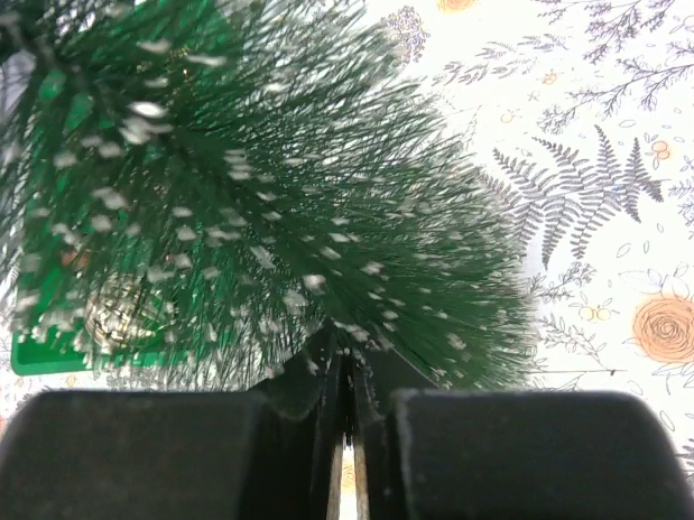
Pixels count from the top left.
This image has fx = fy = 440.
Q: Tell me the distance from the camera to the point at (489,62). Answer in centimetres.
A: roughly 35.8 cm
Q: What's the camera depth reading for the point at (548,96)? Answer in centimetres.
A: roughly 33.4 cm
Q: Figure out whether the point at (517,82) or the point at (66,383) is nearer the camera.
A: the point at (517,82)
Q: Work out which of the point at (249,114) and the point at (548,483) is closer to the camera.
A: the point at (548,483)
